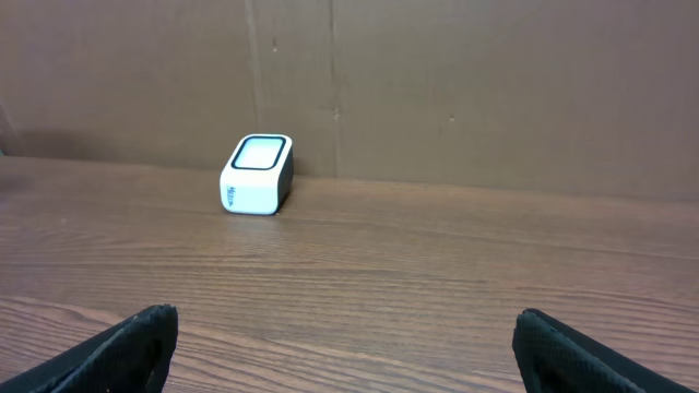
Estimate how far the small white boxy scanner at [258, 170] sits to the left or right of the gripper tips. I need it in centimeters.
left by 13.2
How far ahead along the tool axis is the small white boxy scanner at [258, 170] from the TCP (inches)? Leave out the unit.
16.3
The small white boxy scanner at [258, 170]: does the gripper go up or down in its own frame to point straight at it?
down
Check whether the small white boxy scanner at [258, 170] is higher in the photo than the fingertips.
yes
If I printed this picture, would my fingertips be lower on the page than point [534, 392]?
no
